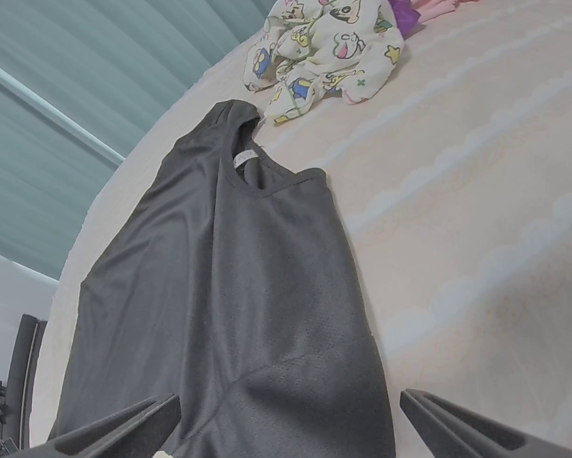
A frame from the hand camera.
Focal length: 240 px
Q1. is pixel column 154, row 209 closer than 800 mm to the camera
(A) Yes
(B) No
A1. (A) Yes

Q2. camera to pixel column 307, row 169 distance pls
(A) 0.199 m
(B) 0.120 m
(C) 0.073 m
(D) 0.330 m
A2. (A) 0.199 m

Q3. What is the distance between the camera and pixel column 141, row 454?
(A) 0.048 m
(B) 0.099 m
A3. (A) 0.048 m

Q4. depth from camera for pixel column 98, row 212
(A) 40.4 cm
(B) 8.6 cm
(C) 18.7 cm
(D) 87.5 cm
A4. (D) 87.5 cm

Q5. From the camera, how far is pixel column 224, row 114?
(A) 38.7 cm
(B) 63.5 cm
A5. (A) 38.7 cm

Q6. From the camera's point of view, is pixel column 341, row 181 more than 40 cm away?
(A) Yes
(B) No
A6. (B) No

